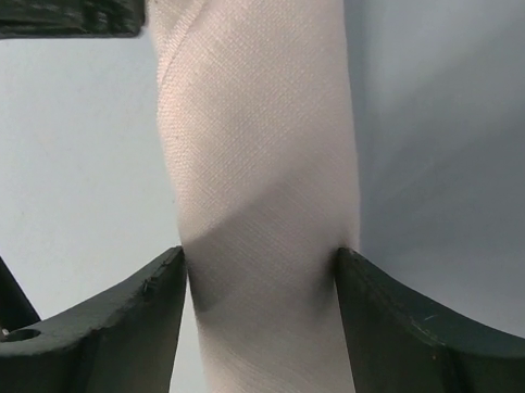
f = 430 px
Operator: Give me the depth of the napkin near (260,106). In centimeters, please. Roughly is fine. Return JSON.
Robot: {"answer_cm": 12}
